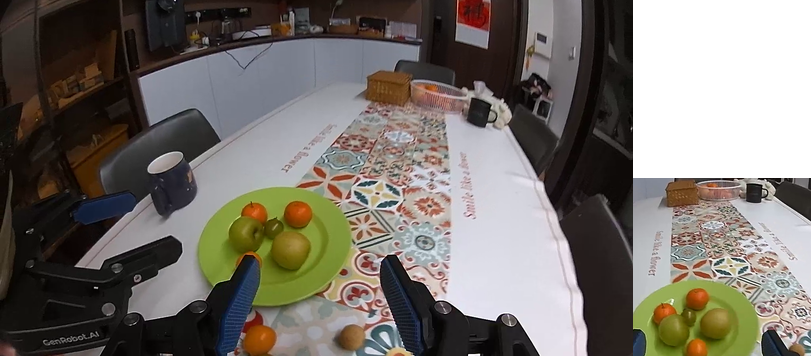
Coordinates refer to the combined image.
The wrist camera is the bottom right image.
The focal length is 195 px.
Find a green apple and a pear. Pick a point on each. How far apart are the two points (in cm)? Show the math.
Green apple: at (674, 329), depth ≈ 27.6 cm
Pear: at (715, 323), depth ≈ 28.0 cm
Difference in the image plane ≈ 6.1 cm
Depth difference = 28.0 − 27.6 = 0.4 cm
Total distance = √(difference in the image plane² + depth difference²) = √(6.1² + 0.4²) = 6.1 cm
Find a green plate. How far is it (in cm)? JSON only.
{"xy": [738, 352], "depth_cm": 27.2}
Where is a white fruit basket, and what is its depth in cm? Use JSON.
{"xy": [718, 189], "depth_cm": 92.2}
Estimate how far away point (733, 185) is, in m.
1.052
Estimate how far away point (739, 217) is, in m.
0.751
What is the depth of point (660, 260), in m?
0.515
